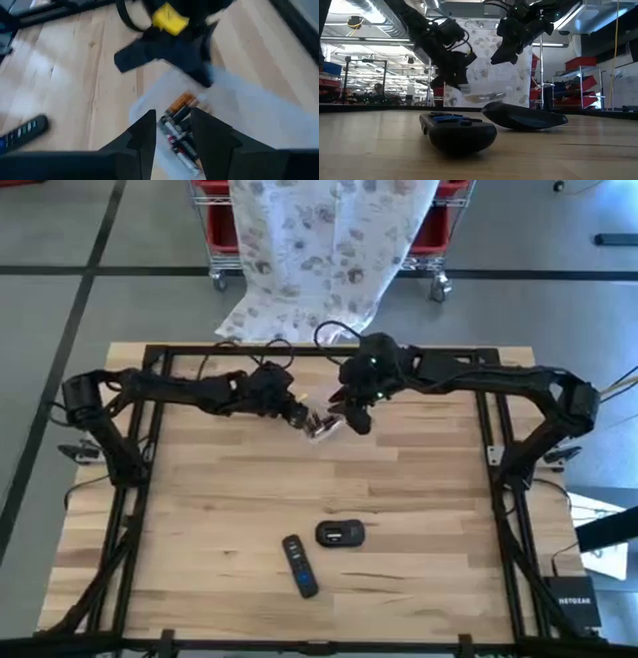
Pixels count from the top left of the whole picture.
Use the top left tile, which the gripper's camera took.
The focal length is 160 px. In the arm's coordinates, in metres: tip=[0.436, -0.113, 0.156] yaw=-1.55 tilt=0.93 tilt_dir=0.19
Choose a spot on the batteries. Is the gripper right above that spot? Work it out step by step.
Batteries: pixel (180, 131)
Spot straight below the gripper: (188, 153)
Offset right in the picture ≈ -0.008 m
Offset up in the picture ≈ 0.028 m
Picture right, in the arm's axes = (cos(yaw), sin(yaw)) = (cos(-1.55), sin(-1.55)) = (0.021, -1.000)
Picture up, in the arm's axes = (-sin(yaw), cos(yaw)) = (1.000, 0.021)
Move = offset right × picture right + offset up × picture up = -0.008 × (0.021, -1.000) + 0.028 × (1.000, 0.021) = (0.028, 0.009) m
Target = tip + move = (0.436, -0.113) + (0.028, 0.009) = (0.464, -0.104) m
Length of the move = √(0.028² + 0.009²) = 0.029 m
Lined up (within 0.02 m)? 0.029 ≥ 0.02, so no
